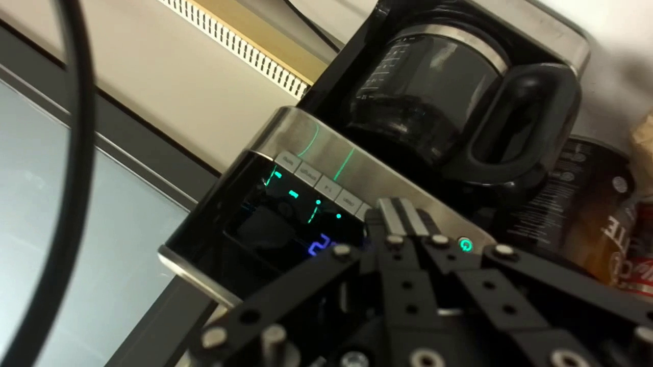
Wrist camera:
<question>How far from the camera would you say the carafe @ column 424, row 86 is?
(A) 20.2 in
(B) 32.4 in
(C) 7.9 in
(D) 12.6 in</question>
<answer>D</answer>
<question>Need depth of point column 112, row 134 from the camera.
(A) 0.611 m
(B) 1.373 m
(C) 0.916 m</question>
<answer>A</answer>
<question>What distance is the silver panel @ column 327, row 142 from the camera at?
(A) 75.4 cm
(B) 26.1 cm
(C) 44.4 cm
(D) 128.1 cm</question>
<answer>B</answer>
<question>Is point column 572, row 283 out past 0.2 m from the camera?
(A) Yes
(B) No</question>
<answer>B</answer>
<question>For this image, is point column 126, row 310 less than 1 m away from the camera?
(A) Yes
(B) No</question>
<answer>A</answer>
